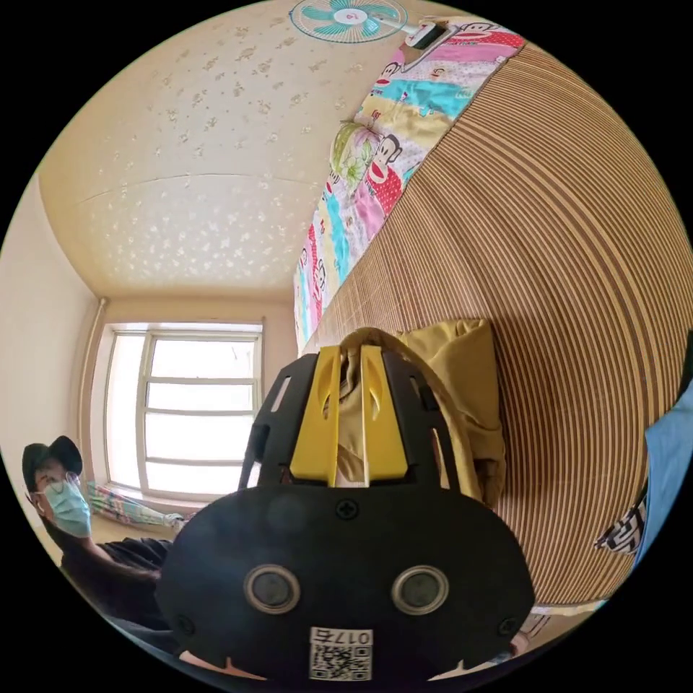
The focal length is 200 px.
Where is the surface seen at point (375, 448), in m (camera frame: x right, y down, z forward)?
(0.010, 0.033, 0.067)

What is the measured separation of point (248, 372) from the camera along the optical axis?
6.986 feet

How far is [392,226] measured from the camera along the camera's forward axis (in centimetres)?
42.1

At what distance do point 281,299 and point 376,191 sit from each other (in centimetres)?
188.4

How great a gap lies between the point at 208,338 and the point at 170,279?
0.800 m

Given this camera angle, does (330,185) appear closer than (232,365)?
Yes

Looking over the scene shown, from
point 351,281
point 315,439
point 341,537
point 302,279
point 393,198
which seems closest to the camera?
point 341,537

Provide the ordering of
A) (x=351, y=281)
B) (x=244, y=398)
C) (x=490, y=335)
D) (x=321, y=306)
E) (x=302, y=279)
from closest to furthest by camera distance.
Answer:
1. (x=490, y=335)
2. (x=351, y=281)
3. (x=321, y=306)
4. (x=302, y=279)
5. (x=244, y=398)

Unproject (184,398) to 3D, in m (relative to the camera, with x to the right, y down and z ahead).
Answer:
(-1.756, 0.478, 1.765)

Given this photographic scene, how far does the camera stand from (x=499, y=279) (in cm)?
20.0

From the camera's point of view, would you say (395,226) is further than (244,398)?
No

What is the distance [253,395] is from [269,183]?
192.8 centimetres

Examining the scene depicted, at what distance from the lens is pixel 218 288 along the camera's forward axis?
1794 millimetres

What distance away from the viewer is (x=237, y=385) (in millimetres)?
2038

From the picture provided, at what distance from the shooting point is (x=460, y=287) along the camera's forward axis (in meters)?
0.259

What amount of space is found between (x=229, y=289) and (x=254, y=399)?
3.899ft

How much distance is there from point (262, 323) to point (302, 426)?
2.220 meters

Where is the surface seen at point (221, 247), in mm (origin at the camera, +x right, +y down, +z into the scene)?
(-1002, -859, 1327)

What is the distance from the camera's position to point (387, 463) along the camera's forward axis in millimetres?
62

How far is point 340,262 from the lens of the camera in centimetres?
74.5

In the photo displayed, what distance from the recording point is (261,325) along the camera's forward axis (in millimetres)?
2072

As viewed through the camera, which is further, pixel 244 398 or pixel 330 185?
pixel 244 398

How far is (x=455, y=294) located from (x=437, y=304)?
0.138 ft
